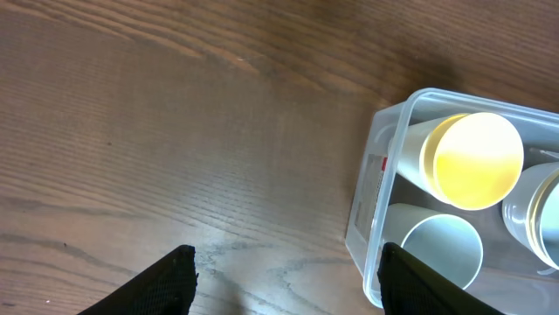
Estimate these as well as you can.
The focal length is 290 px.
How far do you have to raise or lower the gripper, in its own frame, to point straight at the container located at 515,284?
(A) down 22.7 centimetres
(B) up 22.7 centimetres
(A) down 22.7 centimetres
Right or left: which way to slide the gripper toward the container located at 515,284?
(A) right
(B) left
(A) right
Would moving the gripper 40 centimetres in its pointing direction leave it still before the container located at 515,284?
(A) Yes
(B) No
(B) No
